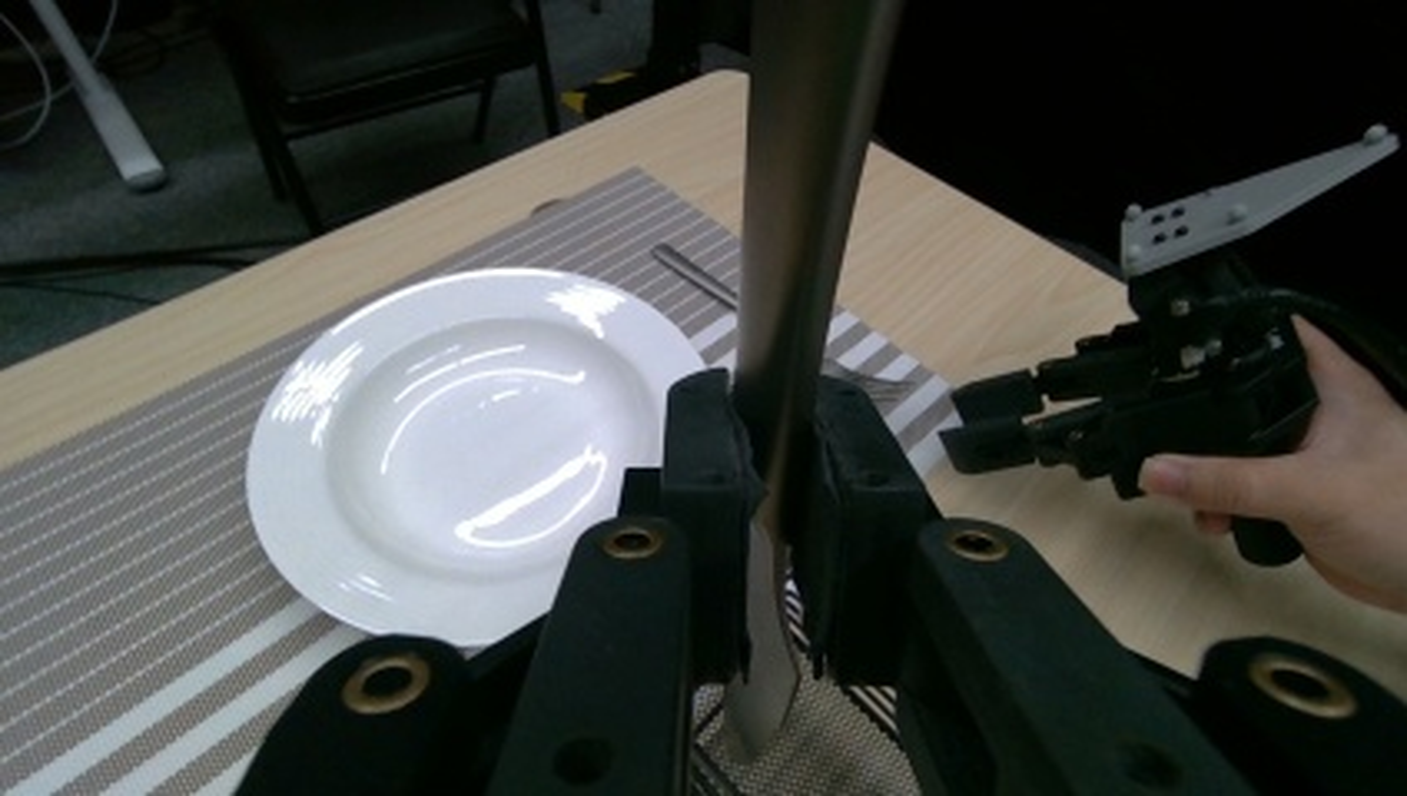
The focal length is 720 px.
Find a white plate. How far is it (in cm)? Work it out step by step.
Location: (462, 419)
Edge pixels: (326, 607), (581, 276)
Apparent size = sqrt((581 - 326)^2 + (607 - 276)^2) = 418 px
Real size: about 20.5 cm
Depth = focal length * real size / apparent size = 720 * 20.5 / 418 = 35.3 cm
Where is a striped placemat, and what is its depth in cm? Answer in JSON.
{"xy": [164, 641], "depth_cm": 29.4}
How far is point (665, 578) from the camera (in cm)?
6.6
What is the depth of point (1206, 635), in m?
0.33
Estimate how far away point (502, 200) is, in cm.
49.2
